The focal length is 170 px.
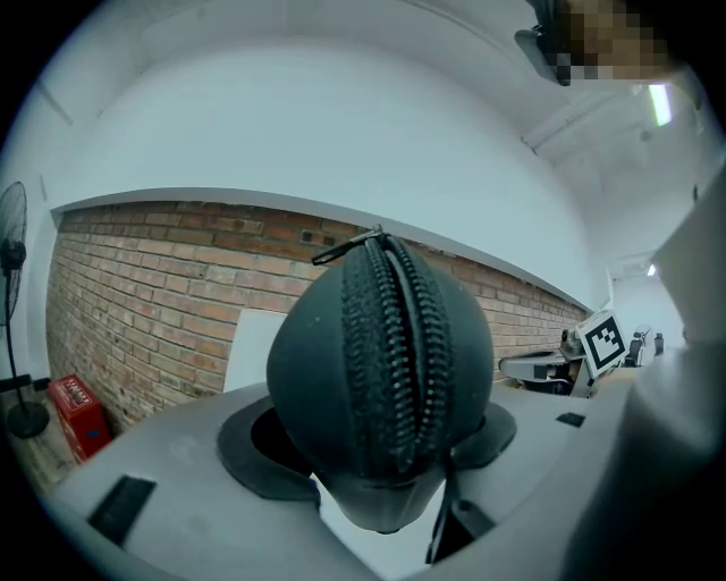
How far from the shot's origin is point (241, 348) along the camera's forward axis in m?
0.248

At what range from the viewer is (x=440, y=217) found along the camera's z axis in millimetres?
509

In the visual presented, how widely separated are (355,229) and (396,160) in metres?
0.276

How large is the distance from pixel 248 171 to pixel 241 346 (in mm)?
456

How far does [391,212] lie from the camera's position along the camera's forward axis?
462 mm

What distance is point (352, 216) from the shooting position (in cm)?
47.5

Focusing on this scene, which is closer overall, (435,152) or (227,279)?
(227,279)

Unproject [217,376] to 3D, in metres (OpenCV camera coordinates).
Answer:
(-0.479, 0.278, 0.412)

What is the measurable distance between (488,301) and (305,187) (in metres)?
0.866

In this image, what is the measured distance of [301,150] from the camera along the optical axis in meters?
0.407

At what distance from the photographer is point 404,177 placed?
19.19 inches

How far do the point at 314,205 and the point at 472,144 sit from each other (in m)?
0.869

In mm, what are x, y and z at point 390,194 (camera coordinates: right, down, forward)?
(72, -283, 468)

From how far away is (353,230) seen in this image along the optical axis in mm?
575

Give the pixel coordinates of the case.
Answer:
(381, 363)

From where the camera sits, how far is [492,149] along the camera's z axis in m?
0.689

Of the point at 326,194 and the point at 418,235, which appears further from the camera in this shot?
the point at 418,235
